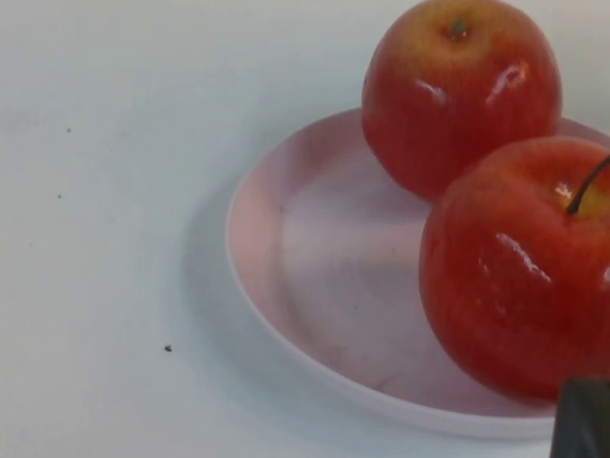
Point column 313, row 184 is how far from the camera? 35.2 centimeters
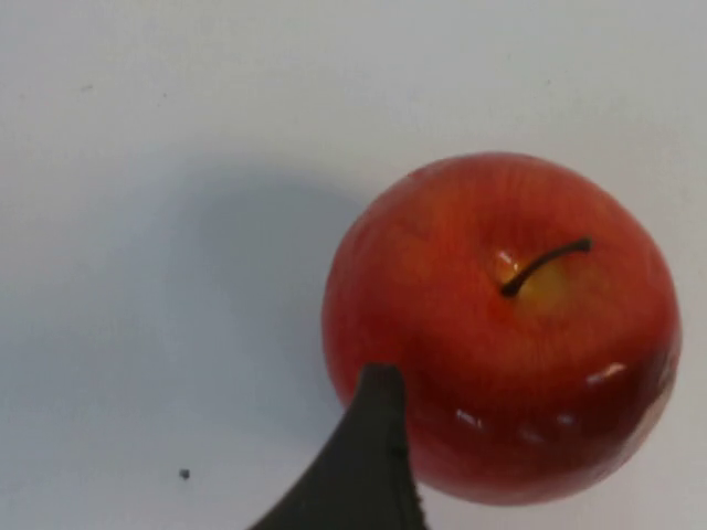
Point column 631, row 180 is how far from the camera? 22.8 centimeters
